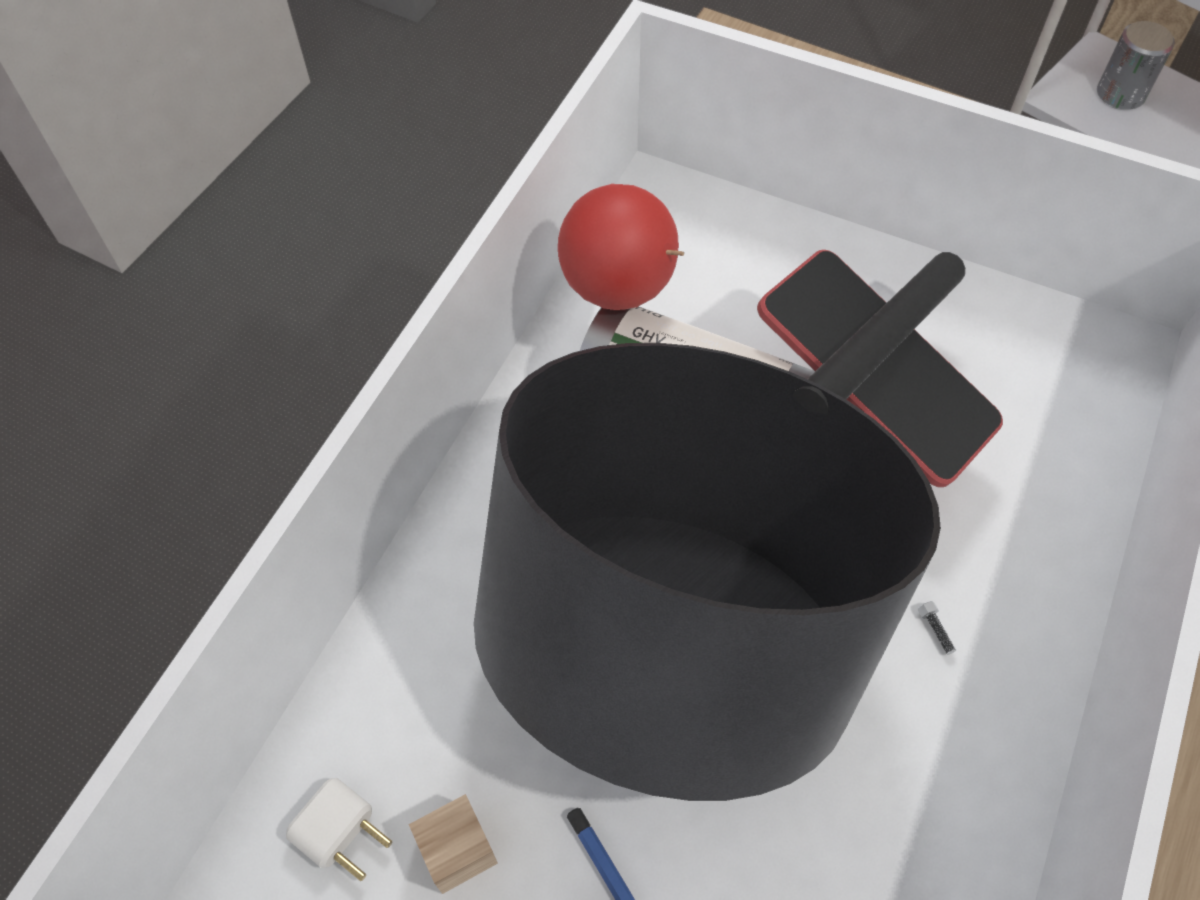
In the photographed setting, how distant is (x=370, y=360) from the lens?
71.90 inches

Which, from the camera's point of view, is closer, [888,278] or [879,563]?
[879,563]

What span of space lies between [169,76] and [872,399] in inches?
62.70

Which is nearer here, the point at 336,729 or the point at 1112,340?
the point at 336,729

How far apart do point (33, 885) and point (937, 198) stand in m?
0.615

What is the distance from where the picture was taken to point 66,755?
1.497 metres

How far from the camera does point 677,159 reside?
0.791 meters

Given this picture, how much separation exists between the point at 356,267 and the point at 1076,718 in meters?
1.566

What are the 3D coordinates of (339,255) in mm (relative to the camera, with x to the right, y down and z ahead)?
(-452, -337, 1941)

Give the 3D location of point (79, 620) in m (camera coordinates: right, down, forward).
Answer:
(-0.743, 0.243, 1.596)

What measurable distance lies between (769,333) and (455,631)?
27.6 cm

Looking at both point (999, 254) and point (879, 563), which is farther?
point (999, 254)

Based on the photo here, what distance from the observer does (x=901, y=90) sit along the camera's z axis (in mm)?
663

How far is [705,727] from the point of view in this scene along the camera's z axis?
0.458m

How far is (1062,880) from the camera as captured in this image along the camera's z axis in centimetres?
51.2

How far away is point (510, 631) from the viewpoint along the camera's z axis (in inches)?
19.15

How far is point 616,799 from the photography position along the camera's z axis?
567 mm
